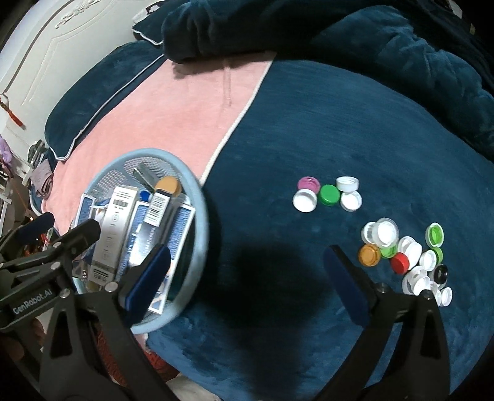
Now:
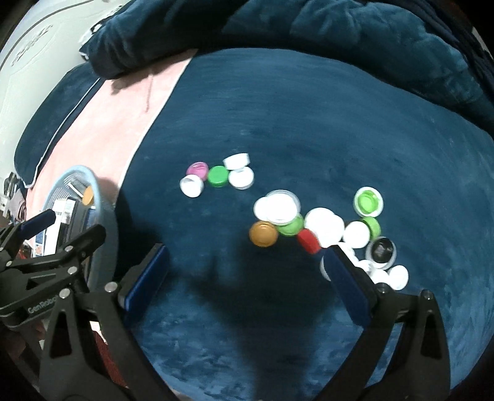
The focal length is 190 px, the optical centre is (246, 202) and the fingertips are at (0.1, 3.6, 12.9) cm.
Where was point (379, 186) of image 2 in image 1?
[441, 222]
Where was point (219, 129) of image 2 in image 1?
[320, 145]
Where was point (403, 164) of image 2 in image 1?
[456, 206]
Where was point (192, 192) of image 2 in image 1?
[305, 207]
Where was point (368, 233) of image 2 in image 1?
[436, 259]
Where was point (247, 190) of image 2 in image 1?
[353, 213]
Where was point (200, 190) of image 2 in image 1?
[313, 206]
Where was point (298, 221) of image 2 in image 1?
[394, 246]
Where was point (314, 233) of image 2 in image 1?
[405, 257]
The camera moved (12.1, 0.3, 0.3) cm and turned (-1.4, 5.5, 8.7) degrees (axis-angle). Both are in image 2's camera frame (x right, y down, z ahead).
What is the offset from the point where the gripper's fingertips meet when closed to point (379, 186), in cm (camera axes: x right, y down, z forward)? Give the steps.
Same point in image 1: (441, 222)
Lens distortion: too large to triangulate
Depth ≈ 20.5 cm
Right of the camera ≈ 17.7 cm
Down from the camera ≈ -2.1 cm
Offset = (right, down, depth) − fingertips = (17.7, -2.1, 20.5) − (0.1, 3.6, 12.9) = (17.6, -5.7, 7.6) cm
Would the fingertips close on that exact spot? no
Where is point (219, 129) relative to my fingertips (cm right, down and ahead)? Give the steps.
Same point in image 1: (320, 145)
Lens distortion: too large to triangulate
Depth ≈ 27.8 cm
Right of the camera ≈ -4.2 cm
Down from the camera ≈ -11.4 cm
Offset = (right, down, depth) − fingertips = (-4.2, -11.4, 27.8) − (0.1, 3.6, 12.9) = (-4.3, -15.0, 14.9) cm
Would the fingertips close on that exact spot? no
